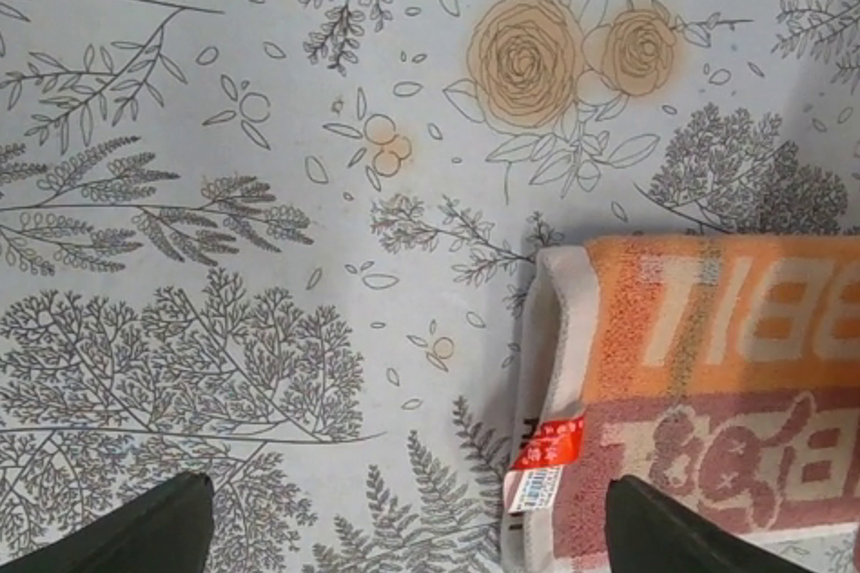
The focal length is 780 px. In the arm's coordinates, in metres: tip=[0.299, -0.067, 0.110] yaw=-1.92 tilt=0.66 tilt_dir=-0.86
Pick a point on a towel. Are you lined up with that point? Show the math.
Towel: at (815, 378)
Spot straight below the gripper: (293, 352)
Error right in the image ~ 0.205 m
Error up in the image ~ -0.026 m
Image right, in the arm's axes = (cos(yaw), sin(yaw)) = (cos(-1.92), sin(-1.92)) = (-0.342, -0.940)
Image up, in the arm's axes = (-sin(yaw), cos(yaw)) = (0.940, -0.342)
Move = error right * image right + error up * image up = 0.205 * (-0.342, -0.940) + (-0.026) * (0.940, -0.342) = (-0.095, -0.184) m
New position = tip + move = (0.299, -0.067) + (-0.095, -0.184) = (0.204, -0.251) m
Distance to move = sqrt((-0.095)**2 + (-0.184)**2) = 0.207 m
Lined up (within 0.02 m)? 0.207 >= 0.02, so no
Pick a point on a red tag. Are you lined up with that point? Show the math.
Red tag: at (554, 448)
Spot straight below the gripper: (293, 352)
Error right in the image ~ 0.078 m
Error up in the image ~ -0.033 m
Image right, in the arm's axes = (cos(yaw), sin(yaw)) = (cos(-1.92), sin(-1.92)) = (-0.342, -0.940)
Image up, in the arm's axes = (-sin(yaw), cos(yaw)) = (0.940, -0.342)
Move = error right * image right + error up * image up = 0.078 * (-0.342, -0.940) + (-0.033) * (0.940, -0.342) = (-0.058, -0.062) m
New position = tip + move = (0.299, -0.067) + (-0.058, -0.062) = (0.241, -0.129) m
Distance to move = sqrt((-0.058)**2 + (-0.062)**2) = 0.085 m
Lined up (within 0.02 m)? 0.085 >= 0.02, so no
